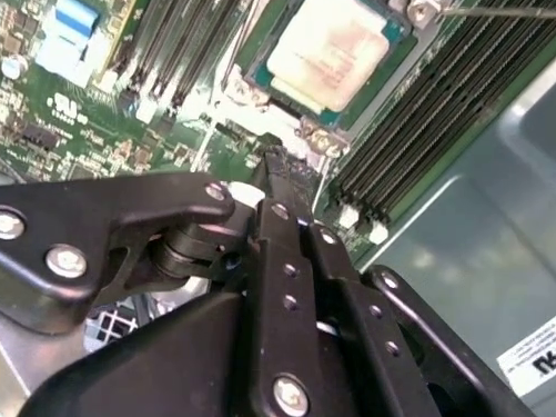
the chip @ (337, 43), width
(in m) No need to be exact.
Around 0.04 meters.
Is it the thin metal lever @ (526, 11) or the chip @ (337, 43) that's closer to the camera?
The thin metal lever.
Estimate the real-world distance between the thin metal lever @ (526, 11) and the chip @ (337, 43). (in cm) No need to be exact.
Around 7 centimeters.
